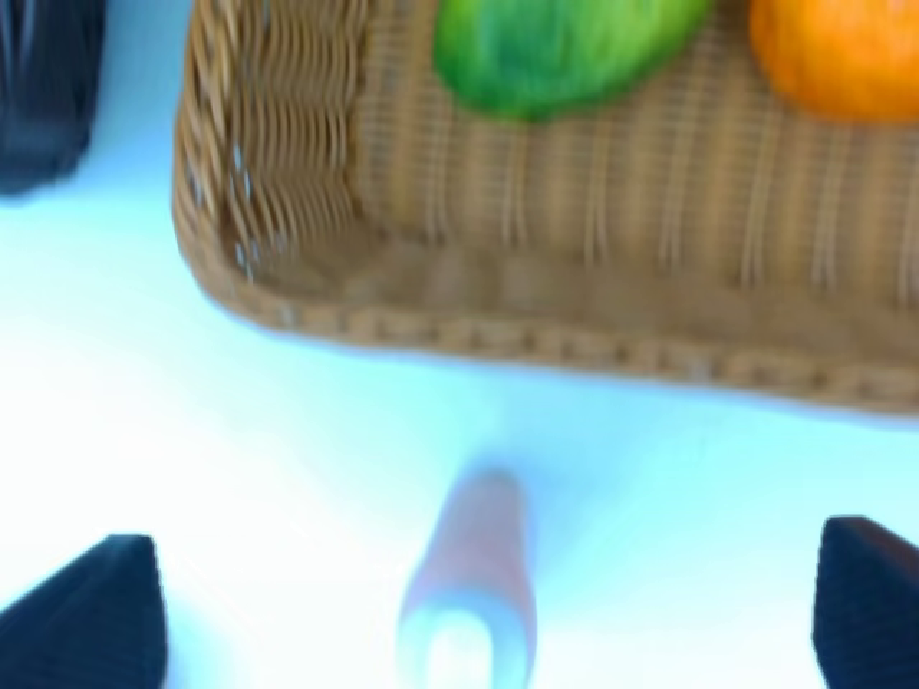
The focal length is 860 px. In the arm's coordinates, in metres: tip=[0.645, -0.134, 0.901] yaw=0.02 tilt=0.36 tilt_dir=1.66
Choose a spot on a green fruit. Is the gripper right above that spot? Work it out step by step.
Green fruit: at (514, 58)
Going straight down, the gripper lands at: (485, 427)
Error right in the image ≈ 0.008 m
Error up in the image ≈ 0.102 m
Image right, in the arm's axes = (cos(yaw), sin(yaw)) = (cos(0.02), sin(0.02)) = (1.000, 0.020)
Image up, in the arm's axes = (-sin(yaw), cos(yaw)) = (-0.020, 1.000)
Move = error right * image right + error up * image up = 0.008 * (1.000, 0.020) + 0.102 * (-0.020, 1.000) = (0.006, 0.102) m
Goal = tip + move = (0.645, -0.134) + (0.006, 0.102) = (0.651, -0.032) m
Distance to move = sqrt(0.006^2 + 0.102^2) = 0.102 m
Lined up (within 0.02 m)? 0.102 >= 0.02, so no
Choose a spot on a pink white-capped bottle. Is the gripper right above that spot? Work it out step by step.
Pink white-capped bottle: at (467, 620)
Going straight down, the gripper lands at: (485, 427)
Error right in the image ≈ -0.005 m
Error up in the image ≈ -0.026 m
Image right, in the arm's axes = (cos(yaw), sin(yaw)) = (cos(0.02), sin(0.02)) = (1.000, 0.020)
Image up, in the arm's axes = (-sin(yaw), cos(yaw)) = (-0.020, 1.000)
Move = error right * image right + error up * image up = -0.005 * (1.000, 0.020) + (-0.026) * (-0.020, 1.000) = (-0.004, -0.026) m
Goal = tip + move = (0.645, -0.134) + (-0.004, -0.026) = (0.641, -0.160) m
Distance to move = sqrt((-0.004)^2 + (-0.026)^2) = 0.026 m
Lined up (within 0.02 m)? 0.026 >= 0.02, so no
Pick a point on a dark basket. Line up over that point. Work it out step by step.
Dark basket: at (49, 36)
Going straight down, the gripper lands at: (485, 427)
Error right in the image ≈ -0.117 m
Error up in the image ≈ 0.113 m
Image right, in the arm's axes = (cos(yaw), sin(yaw)) = (cos(0.02), sin(0.02)) = (1.000, 0.020)
Image up, in the arm's axes = (-sin(yaw), cos(yaw)) = (-0.020, 1.000)
Move = error right * image right + error up * image up = -0.117 * (1.000, 0.020) + 0.113 * (-0.020, 1.000) = (-0.119, 0.111) m
Goal = tip + move = (0.645, -0.134) + (-0.119, 0.111) = (0.526, -0.023) m
Distance to move = sqrt((-0.119)^2 + 0.111^2) = 0.163 m
Lined up before moving (within 0.02 m)? 0.163 >= 0.02, so no
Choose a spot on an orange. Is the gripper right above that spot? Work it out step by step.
Orange: at (840, 58)
Going straight down, the gripper lands at: (485, 427)
Error right in the image ≈ 0.090 m
Error up in the image ≈ 0.101 m
Image right, in the arm's axes = (cos(yaw), sin(yaw)) = (cos(0.02), sin(0.02)) = (1.000, 0.020)
Image up, in the arm's axes = (-sin(yaw), cos(yaw)) = (-0.020, 1.000)
Move = error right * image right + error up * image up = 0.090 * (1.000, 0.020) + 0.101 * (-0.020, 1.000) = (0.088, 0.103) m
Goal = tip + move = (0.645, -0.134) + (0.088, 0.103) = (0.733, -0.031) m
Distance to move = sqrt(0.088^2 + 0.103^2) = 0.135 m
Lined up (within 0.02 m)? 0.135 >= 0.02, so no
